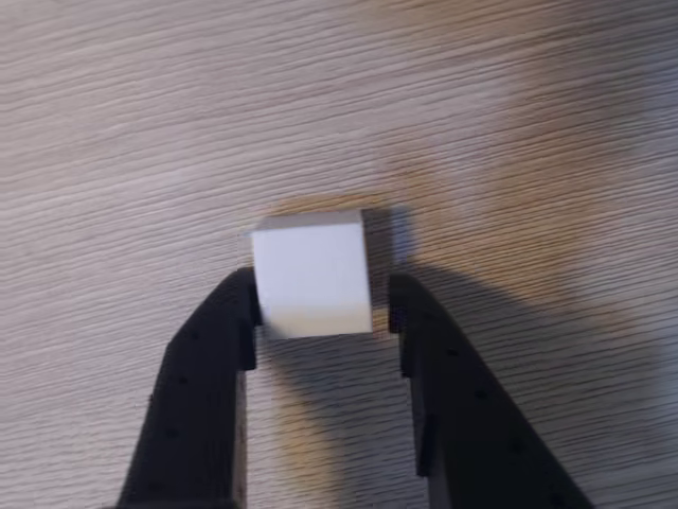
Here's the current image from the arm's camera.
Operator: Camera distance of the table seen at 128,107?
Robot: 122mm
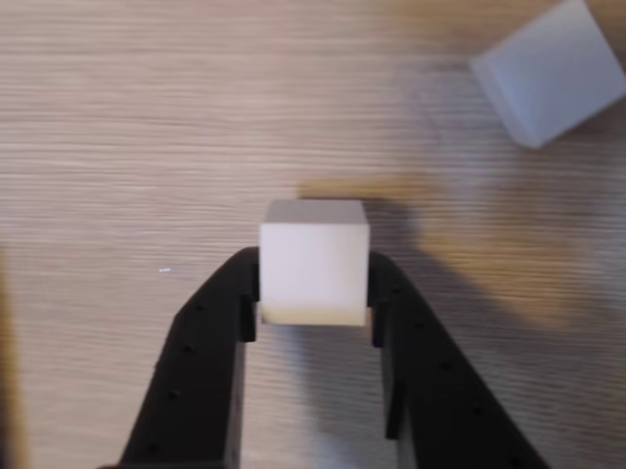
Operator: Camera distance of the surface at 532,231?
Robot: 132mm
